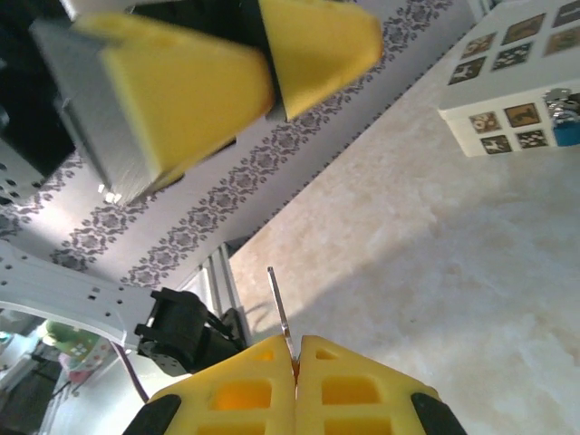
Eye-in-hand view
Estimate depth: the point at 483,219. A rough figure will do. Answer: Looks like 389 millimeters.
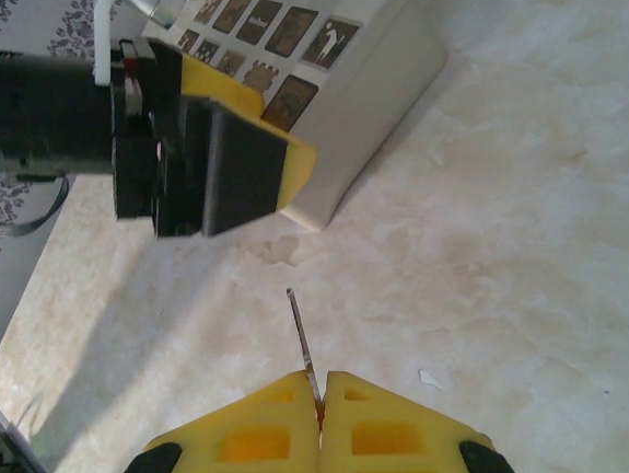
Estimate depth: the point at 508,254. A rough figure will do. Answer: Looks like 249 millimeters.
